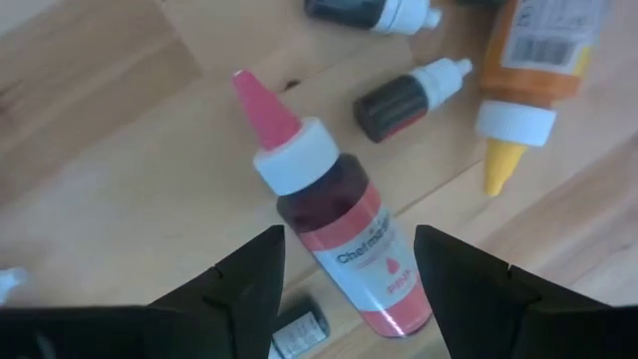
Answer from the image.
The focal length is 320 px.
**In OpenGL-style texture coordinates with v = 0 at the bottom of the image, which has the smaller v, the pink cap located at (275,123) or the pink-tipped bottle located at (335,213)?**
the pink-tipped bottle

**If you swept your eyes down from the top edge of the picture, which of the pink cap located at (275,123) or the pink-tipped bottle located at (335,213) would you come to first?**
the pink cap

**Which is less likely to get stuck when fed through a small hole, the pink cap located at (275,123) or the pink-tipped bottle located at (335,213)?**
the pink cap

